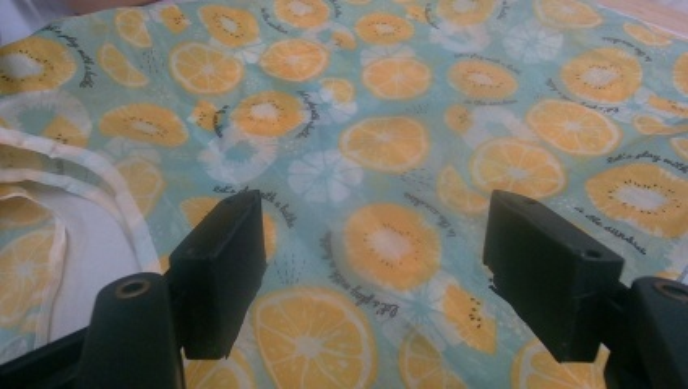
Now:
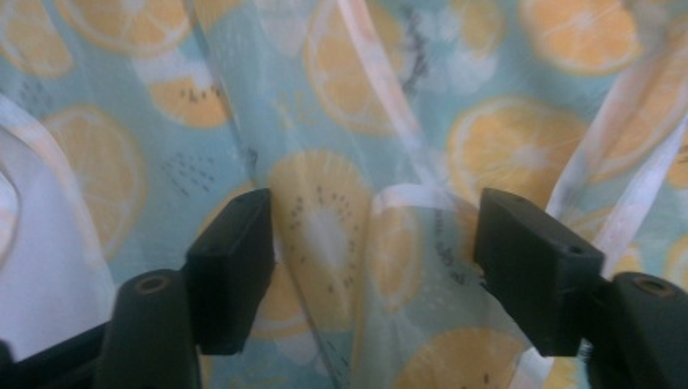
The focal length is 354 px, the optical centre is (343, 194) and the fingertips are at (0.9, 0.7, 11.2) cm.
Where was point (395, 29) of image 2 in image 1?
[296, 102]
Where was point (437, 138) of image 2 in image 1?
[331, 143]
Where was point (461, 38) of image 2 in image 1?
[334, 99]
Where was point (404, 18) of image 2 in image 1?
[300, 95]
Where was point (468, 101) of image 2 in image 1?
[345, 124]
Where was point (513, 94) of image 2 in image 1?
[370, 115]
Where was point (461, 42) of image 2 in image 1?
[335, 101]
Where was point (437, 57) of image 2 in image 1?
[323, 109]
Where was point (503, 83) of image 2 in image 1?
[364, 113]
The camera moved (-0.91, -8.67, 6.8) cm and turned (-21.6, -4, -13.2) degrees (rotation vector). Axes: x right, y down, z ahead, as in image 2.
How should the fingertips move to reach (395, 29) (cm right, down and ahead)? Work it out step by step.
Match in image 1: (296, 102)
Lens distortion: small
With the camera's turn undone = (296, 102) rotated by (21.6, 4, 13.2) degrees = (358, -70)
Parallax in y = -70 - 29 = -99 px
Pixels from centre = -70 - 194 = -264 px
Depth = (focal length * move down - pixels from centre * move ahead) / parallax = (354 * (-8.67) - (-264) * 6.8) / (-99) = (-3069.18 - (-1795.2)) / (-99) = -1273.98 / (-99) = 12.9 cm
Right of the camera = (x - centre x) * depth / focal length = (395 - 343) * 12.9 / 354 = 1.9 cm
Down from the camera = (y - centre y) * depth / focal length = (29 - 194) * 12.9 / 354 = -6.0 cm
Offset = (right, down, depth) - fingertips = (1.9, -6.0, 12.9) - (0.9, 0.7, 11.2) = (1.0, -6.7, 1.7) cm
Between the fingers? no
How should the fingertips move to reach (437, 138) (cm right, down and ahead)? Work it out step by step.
Match in image 1: (331, 143)
Lens distortion: small
With the camera's turn undone = (331, 143) rotated by (21.6, 4, 13.2) degrees = (387, -6)
Parallax in y = -6 - 138 = -144 px
Pixels from centre = -6 - 194 = -200 px
Depth = (focal length * move down - pixels from centre * move ahead) / parallax = (354 * (-8.67) - (-200) * 6.8) / (-144) = (-3069.18 - (-1360)) / (-144) = -1709.18 / (-144) = 11.9 cm
Right of the camera = (x - centre x) * depth / focal length = (437 - 343) * 11.9 / 354 = 3.2 cm
Down from the camera = (y - centre y) * depth / focal length = (138 - 194) * 11.9 / 354 = -1.9 cm
Offset = (right, down, depth) - fingertips = (3.2, -1.9, 11.9) - (0.9, 0.7, 11.2) = (2.3, -2.6, 0.7) cm
Between the fingers? no
